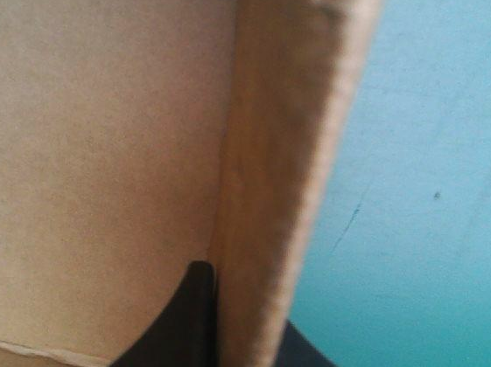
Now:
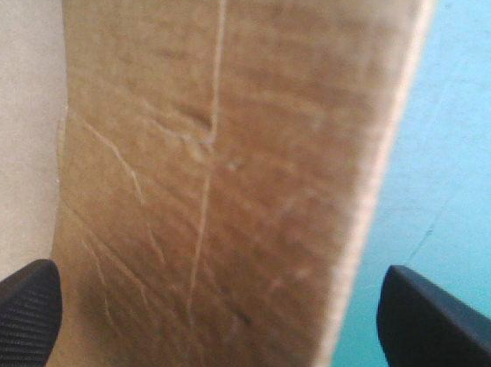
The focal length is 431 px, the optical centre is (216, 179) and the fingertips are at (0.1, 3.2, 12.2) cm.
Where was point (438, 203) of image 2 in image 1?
[363, 187]
